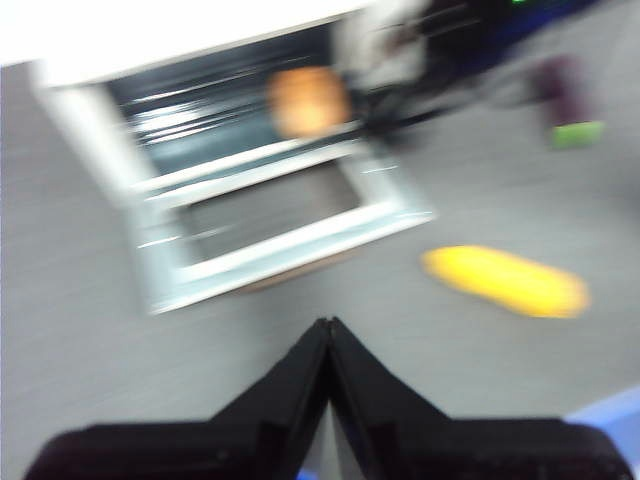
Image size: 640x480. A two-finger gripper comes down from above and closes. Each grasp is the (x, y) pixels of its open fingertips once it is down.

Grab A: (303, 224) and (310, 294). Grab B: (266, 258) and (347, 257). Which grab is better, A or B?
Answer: A

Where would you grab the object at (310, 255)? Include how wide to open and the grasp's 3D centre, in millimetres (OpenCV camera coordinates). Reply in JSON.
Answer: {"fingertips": [[292, 229], [303, 296]], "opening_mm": 86, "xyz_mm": [-33, 23, 498]}

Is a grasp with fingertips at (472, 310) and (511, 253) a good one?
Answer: Yes

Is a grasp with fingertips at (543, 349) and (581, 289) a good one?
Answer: No

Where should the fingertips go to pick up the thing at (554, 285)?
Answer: [[496, 317], [520, 259]]

